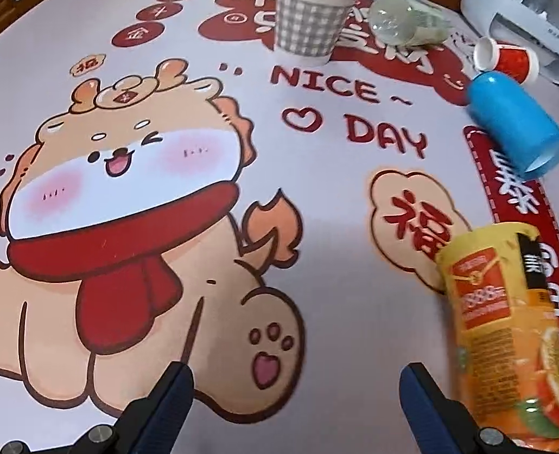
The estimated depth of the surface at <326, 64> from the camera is 0.284 m.
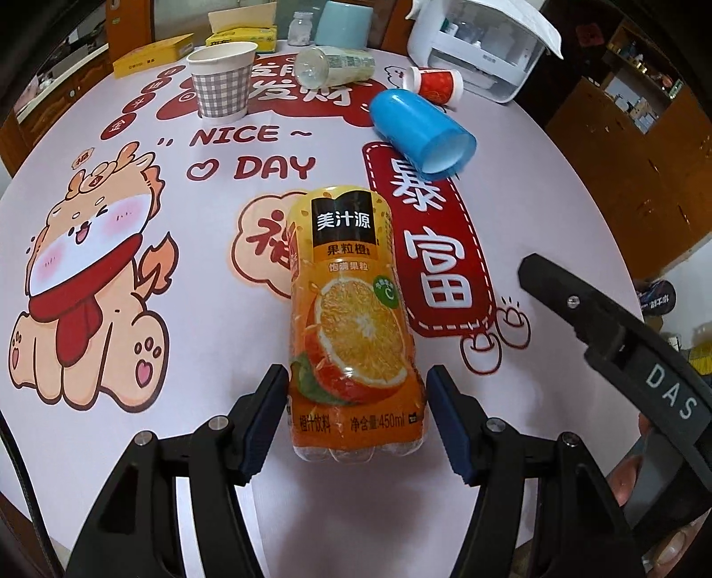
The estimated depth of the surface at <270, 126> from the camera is 0.233 m.
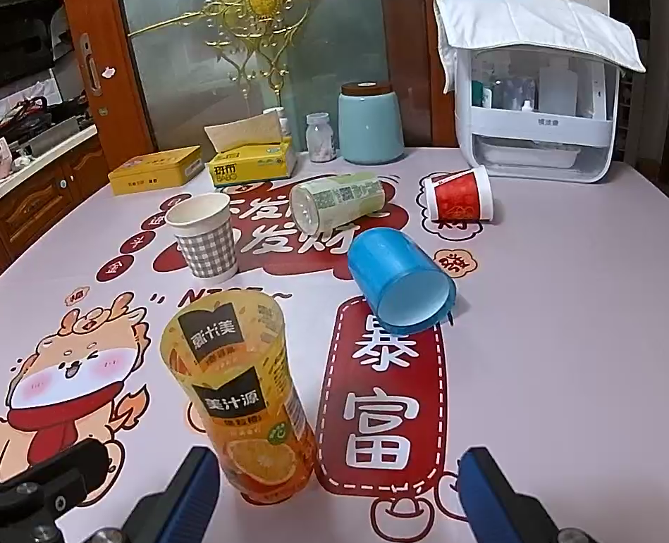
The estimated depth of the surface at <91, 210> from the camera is 0.769 m.
